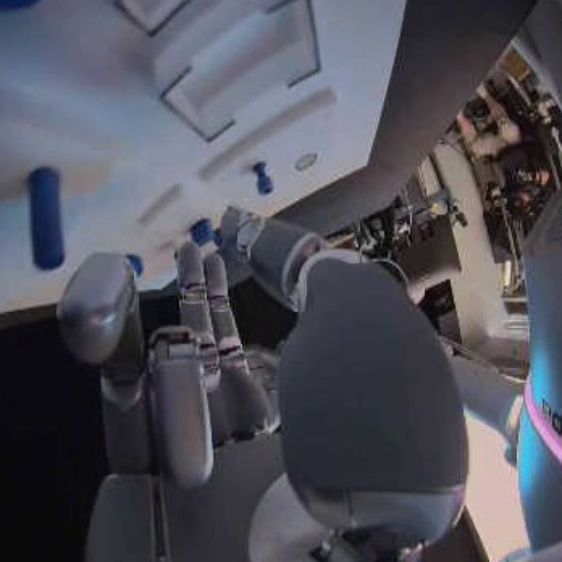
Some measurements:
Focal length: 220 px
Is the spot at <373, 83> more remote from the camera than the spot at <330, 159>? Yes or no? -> No.
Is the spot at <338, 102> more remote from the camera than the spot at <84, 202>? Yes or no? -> Yes.
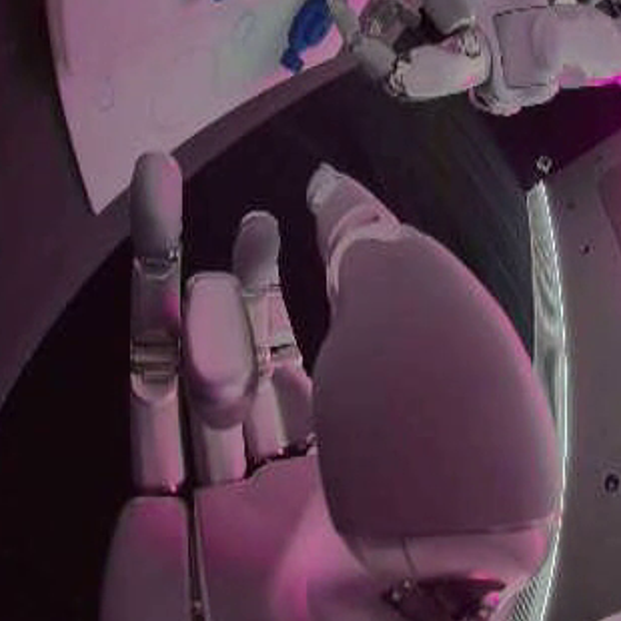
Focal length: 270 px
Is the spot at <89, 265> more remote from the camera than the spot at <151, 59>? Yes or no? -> Yes.
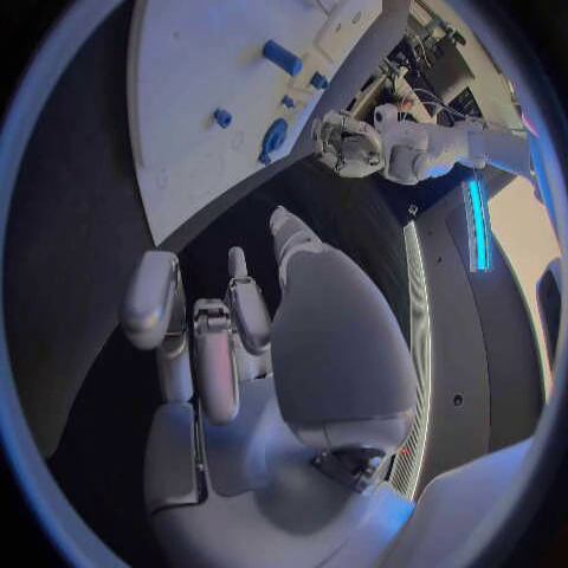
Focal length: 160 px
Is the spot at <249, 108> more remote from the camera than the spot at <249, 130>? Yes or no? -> No.
